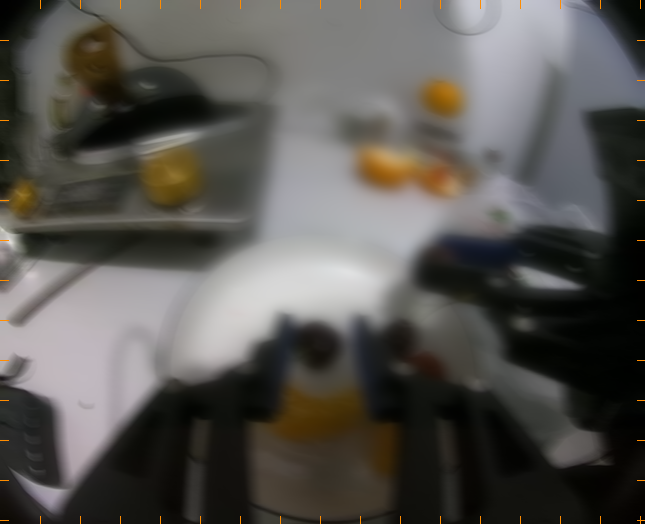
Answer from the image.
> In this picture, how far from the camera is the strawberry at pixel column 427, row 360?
Roughly 12.0 cm from the viewpoint.
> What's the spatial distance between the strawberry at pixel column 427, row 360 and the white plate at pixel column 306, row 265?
I'd say 10.8 cm.
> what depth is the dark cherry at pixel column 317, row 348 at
The depth is 12.3 cm.
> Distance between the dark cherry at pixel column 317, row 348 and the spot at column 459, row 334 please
I get 9.7 cm.
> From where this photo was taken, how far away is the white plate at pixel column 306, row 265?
It's about 18.4 cm away.
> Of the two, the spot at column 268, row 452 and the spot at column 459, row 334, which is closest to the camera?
Looks like the spot at column 268, row 452.
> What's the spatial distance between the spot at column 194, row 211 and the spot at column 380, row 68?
I'd say 59.4 cm.
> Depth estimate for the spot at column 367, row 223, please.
That's 27.7 cm.
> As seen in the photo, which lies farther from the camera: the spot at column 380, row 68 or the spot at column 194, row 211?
I'd go with the spot at column 380, row 68.
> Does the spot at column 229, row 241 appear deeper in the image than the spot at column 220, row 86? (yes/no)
no
